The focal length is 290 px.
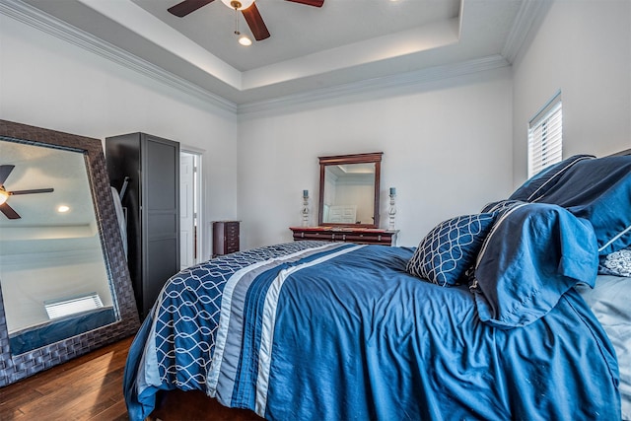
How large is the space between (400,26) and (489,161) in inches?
76.3

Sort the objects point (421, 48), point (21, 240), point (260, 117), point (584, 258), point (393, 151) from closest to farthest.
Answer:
point (584, 258)
point (21, 240)
point (421, 48)
point (393, 151)
point (260, 117)

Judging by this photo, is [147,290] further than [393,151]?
No

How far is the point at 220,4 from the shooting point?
296 cm

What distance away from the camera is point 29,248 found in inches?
90.9

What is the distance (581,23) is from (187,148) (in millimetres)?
4256

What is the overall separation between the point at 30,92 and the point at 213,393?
318 cm

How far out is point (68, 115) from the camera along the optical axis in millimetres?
2936

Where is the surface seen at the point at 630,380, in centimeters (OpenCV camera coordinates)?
(95, 51, 88)

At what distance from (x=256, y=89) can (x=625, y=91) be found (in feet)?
13.1

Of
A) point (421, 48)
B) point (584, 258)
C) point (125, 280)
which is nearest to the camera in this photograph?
point (584, 258)

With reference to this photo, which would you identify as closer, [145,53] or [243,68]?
[145,53]

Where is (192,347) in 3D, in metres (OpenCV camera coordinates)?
(-0.57, 0.64, 1.36)

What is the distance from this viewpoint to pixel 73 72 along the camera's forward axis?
2967 mm

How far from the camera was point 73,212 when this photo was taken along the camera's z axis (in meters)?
2.59

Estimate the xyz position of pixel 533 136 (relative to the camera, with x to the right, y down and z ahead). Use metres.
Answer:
(2.23, -0.76, 2.98)

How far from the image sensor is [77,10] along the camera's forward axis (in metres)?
2.62

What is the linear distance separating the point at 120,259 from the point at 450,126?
13.3ft

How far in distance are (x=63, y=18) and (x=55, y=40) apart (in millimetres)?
242

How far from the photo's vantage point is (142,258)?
2.99 metres

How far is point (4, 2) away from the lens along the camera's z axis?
2.47 metres

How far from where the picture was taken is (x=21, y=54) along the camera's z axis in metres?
2.61
